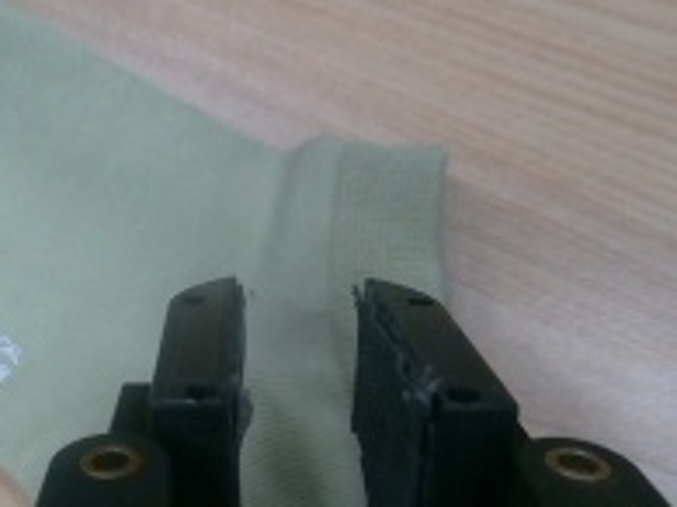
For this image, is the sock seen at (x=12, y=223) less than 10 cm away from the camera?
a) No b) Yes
a)
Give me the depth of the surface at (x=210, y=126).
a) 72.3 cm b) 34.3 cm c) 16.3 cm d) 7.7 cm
c)
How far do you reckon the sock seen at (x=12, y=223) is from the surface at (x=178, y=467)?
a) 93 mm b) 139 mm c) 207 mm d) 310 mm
a)
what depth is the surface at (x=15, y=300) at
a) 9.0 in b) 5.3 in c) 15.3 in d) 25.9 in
b)
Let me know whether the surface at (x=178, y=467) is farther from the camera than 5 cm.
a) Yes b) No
a)
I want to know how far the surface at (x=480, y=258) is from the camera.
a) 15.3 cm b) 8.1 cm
a)
